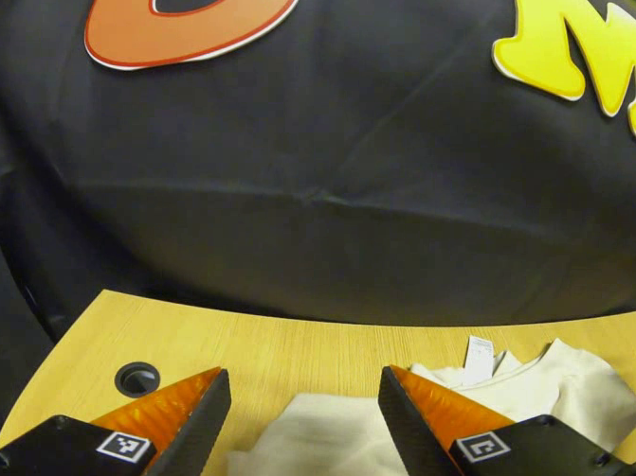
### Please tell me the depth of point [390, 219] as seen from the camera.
28.3 cm.

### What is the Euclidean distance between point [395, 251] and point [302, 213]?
10.4 cm.

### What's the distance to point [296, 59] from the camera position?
21.2 cm.

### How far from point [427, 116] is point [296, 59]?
12.4 cm.

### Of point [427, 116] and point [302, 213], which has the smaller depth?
Point [427, 116].

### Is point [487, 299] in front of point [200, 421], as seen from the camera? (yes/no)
No.

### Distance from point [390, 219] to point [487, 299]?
18.9 cm.

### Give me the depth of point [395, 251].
30.3 cm.

